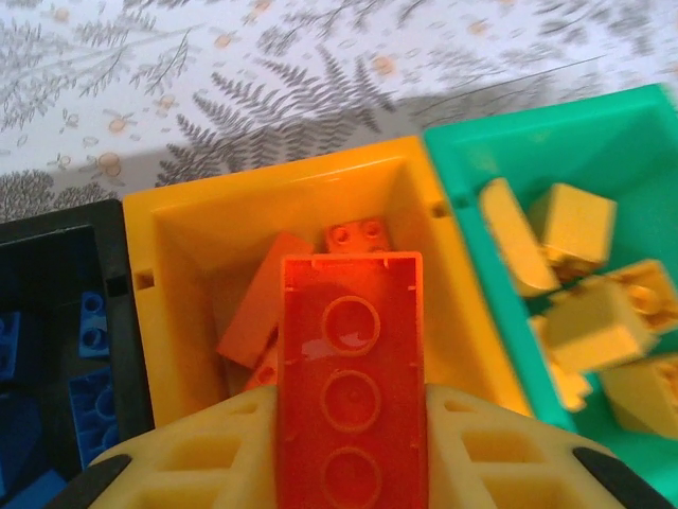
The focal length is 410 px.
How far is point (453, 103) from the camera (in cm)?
27.2
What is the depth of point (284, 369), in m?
0.085
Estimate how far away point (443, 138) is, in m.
0.170
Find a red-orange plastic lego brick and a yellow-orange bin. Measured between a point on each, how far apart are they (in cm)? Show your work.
Red-orange plastic lego brick: at (352, 403), depth ≈ 8.4 cm
Yellow-orange bin: at (201, 235), depth ≈ 17.7 cm
Offset across the image ≈ 7.3 cm
Depth offset = 17.7 − 8.4 = 9.3 cm
Distance = √(offset across the image² + depth offset²) = √(7.3² + 9.3²) = 11.8 cm
